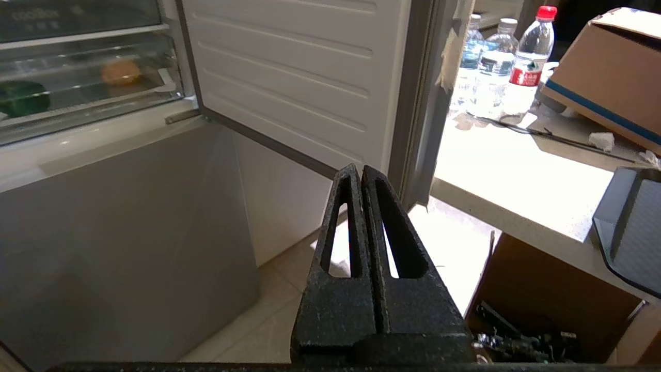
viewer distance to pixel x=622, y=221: 16.5 inches.
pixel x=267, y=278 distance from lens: 53.3 inches.
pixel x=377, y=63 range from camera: 17.1 inches.
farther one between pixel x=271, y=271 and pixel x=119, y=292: Pixel x=271, y=271.
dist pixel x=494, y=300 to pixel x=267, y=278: 33.5 inches.
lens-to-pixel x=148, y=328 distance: 37.3 inches.
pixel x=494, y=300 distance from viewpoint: 45.3 inches.
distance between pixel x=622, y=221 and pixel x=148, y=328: 43.2 inches.
